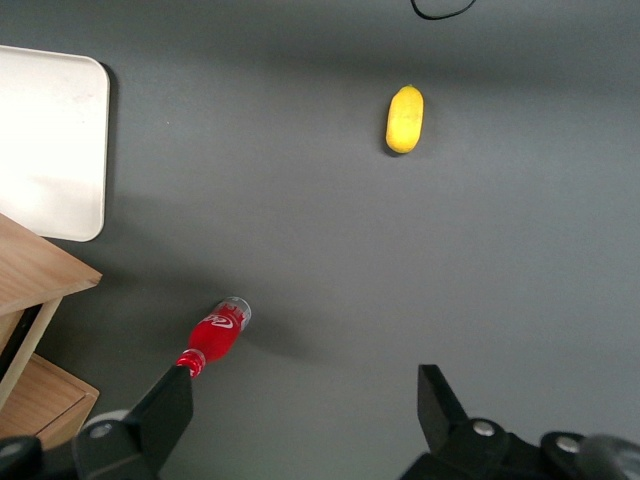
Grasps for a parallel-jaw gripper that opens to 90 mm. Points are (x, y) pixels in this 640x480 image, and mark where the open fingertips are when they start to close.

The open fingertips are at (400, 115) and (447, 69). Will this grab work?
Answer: No

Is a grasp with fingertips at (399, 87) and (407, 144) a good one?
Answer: No

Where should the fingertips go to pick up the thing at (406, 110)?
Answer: [[379, 117], [425, 123]]

